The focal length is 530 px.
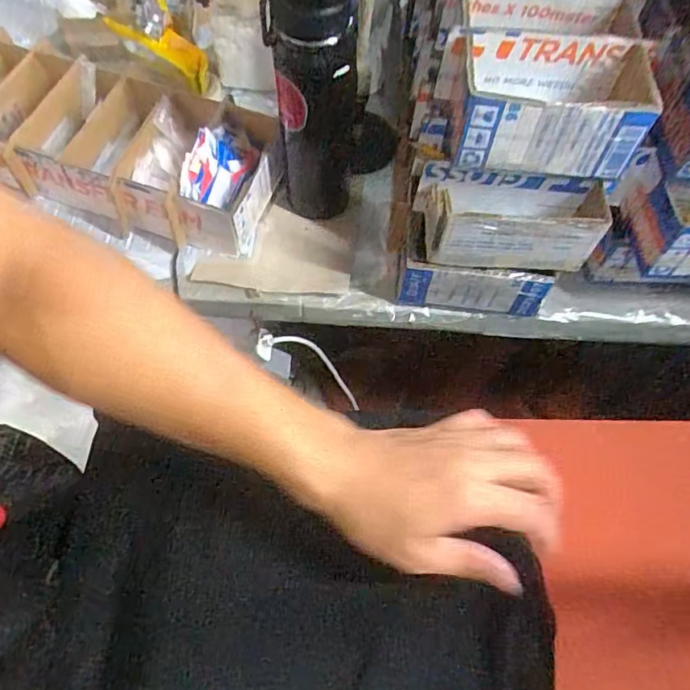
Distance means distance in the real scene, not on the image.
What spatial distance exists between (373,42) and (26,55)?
0.45 metres

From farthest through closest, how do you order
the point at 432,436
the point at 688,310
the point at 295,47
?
the point at 688,310
the point at 295,47
the point at 432,436

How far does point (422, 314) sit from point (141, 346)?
377 millimetres

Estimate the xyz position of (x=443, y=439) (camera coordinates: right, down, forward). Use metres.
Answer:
(0.059, 0.057, 0.316)

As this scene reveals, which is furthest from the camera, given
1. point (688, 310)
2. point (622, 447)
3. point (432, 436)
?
point (688, 310)

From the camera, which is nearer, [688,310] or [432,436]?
[432,436]

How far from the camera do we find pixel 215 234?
0.60m

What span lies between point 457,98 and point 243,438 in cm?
37.5

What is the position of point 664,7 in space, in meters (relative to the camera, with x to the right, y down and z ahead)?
(0.296, -0.312, 0.487)

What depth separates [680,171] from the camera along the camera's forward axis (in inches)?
18.72

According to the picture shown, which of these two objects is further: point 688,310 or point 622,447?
point 688,310

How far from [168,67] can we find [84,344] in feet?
1.84

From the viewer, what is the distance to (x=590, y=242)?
1.585 feet

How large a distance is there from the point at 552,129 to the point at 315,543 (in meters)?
0.38

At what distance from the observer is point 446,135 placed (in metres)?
0.52

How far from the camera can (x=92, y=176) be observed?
1.938ft

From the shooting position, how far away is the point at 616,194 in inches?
22.16

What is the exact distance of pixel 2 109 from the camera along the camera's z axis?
26.54 inches

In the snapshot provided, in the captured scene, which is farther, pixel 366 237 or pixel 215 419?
pixel 366 237

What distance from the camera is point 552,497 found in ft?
1.00

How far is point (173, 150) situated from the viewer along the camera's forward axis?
0.64m

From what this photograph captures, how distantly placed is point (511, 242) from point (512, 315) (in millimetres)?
133

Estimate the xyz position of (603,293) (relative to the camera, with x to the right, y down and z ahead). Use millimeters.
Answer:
(306, -60, 622)
